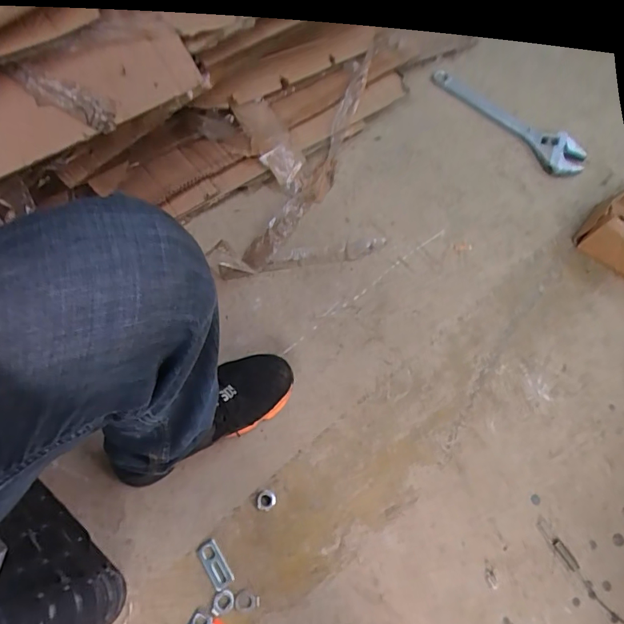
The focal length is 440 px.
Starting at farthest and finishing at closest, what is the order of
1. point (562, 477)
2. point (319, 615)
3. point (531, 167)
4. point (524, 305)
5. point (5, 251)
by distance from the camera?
point (531, 167) > point (524, 305) > point (562, 477) > point (319, 615) > point (5, 251)

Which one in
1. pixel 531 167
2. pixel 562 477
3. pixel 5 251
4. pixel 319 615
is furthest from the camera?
pixel 531 167

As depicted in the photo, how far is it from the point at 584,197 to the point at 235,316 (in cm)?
69.6

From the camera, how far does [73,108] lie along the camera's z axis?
23.06 inches

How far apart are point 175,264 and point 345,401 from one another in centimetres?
47.7

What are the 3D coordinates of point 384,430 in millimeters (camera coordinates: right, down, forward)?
(109, 178, 665)

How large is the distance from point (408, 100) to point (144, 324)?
0.88m

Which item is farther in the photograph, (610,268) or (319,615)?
(610,268)

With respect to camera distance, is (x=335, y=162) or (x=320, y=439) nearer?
(x=320, y=439)

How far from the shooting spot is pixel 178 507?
61.2cm

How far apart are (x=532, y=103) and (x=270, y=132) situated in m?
0.54

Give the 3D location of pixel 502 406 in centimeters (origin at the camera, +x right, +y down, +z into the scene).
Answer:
(29.4, 14.6, 68.8)

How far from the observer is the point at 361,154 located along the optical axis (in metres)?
0.86

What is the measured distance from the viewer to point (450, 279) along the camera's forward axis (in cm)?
76.6

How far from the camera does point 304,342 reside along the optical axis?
2.328 ft

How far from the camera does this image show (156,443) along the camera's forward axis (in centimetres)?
48.0

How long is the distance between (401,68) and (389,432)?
0.71 m

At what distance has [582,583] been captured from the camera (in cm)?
60.4

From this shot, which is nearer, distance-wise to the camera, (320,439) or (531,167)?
(320,439)

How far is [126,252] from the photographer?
0.22 metres

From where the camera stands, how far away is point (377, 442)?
25.95 inches

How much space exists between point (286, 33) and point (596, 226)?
0.61 metres

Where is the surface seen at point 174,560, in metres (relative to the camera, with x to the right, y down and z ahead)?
(-0.182, 0.329, 0.587)
